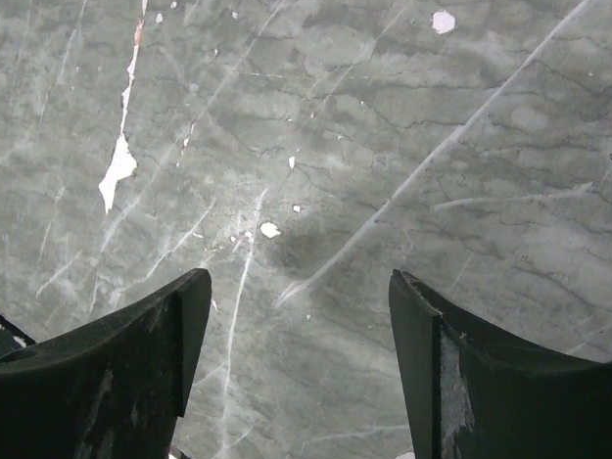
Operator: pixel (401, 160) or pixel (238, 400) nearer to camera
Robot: pixel (401, 160)
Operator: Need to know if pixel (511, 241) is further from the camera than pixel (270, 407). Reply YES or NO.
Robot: NO
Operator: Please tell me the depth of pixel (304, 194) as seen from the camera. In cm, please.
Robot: 16cm
